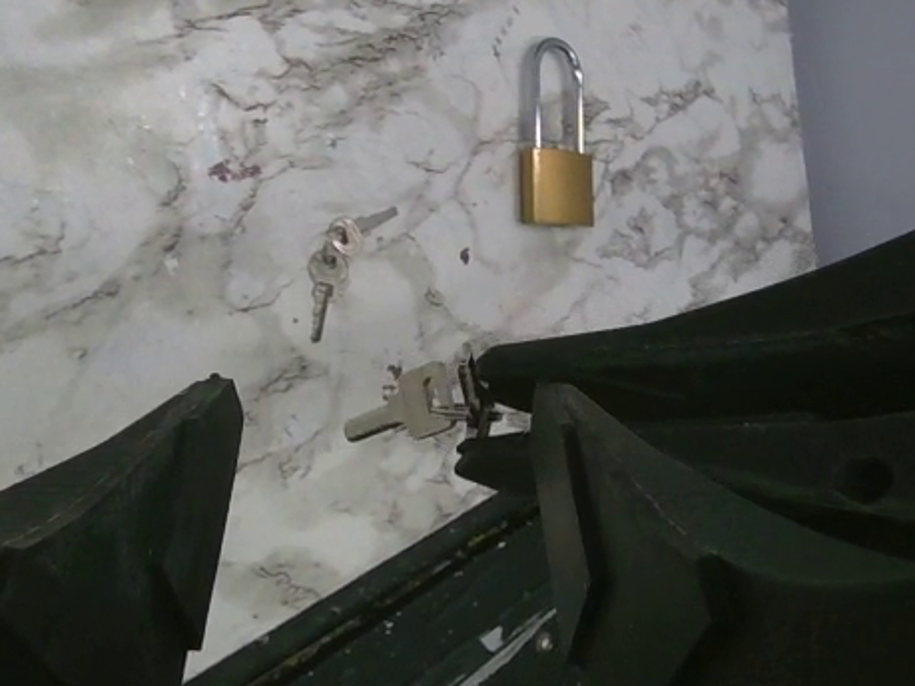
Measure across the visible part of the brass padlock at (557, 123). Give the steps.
Actual span ≈ 11.6 cm
Endpoints: (557, 38), (557, 224)
Apparent span = 224 − 38 = 186 px
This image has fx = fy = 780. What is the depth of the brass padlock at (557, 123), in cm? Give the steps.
Distance = focal length × actual span / apparent span = 780 × 11.6 / 186 = 48.6 cm
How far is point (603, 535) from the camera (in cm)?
9.5
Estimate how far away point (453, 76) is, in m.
0.433
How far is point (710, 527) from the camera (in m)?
0.079
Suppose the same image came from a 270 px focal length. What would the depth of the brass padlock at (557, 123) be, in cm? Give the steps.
Distance = focal length × actual span / apparent span = 270 × 11.6 / 186 = 16.8 cm
